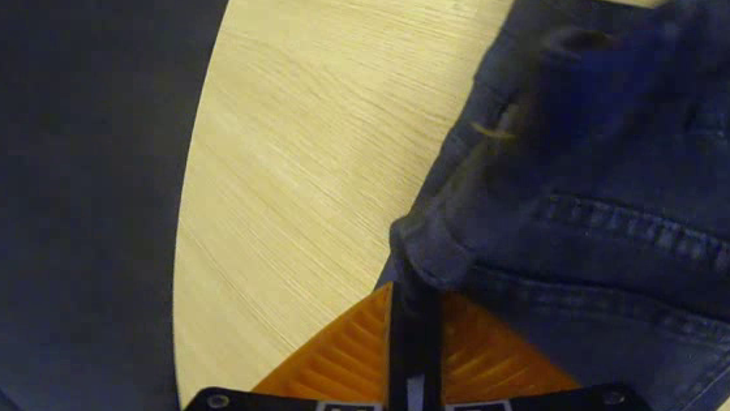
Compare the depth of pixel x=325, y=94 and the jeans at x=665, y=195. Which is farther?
Pixel x=325, y=94.
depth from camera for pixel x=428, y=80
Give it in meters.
0.216 m.
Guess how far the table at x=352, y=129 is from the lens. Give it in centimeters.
26.1 cm.
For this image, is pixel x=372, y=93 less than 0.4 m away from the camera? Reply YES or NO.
YES.
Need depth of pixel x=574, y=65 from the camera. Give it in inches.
5.6 in.
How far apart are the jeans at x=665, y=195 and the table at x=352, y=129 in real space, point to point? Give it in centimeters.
18.6 cm.
